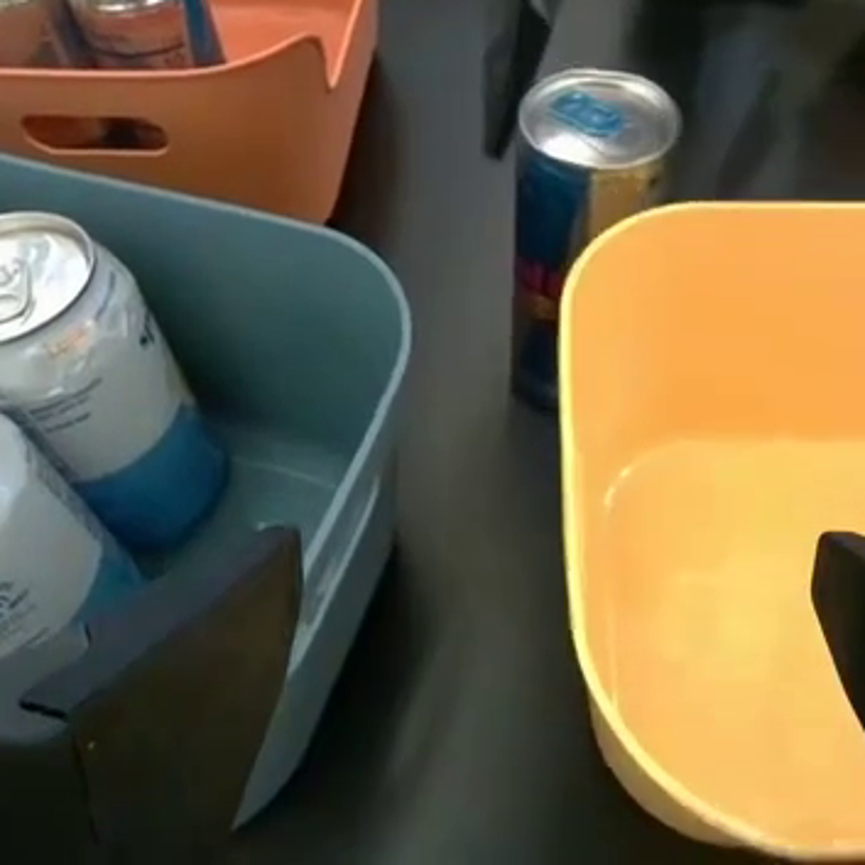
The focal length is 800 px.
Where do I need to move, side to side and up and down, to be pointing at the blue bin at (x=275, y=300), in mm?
84 left / 5 up
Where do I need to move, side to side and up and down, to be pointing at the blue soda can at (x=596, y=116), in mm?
25 right / 64 up
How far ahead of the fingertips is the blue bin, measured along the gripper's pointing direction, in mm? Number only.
174
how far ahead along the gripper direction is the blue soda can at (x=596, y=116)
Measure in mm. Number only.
182
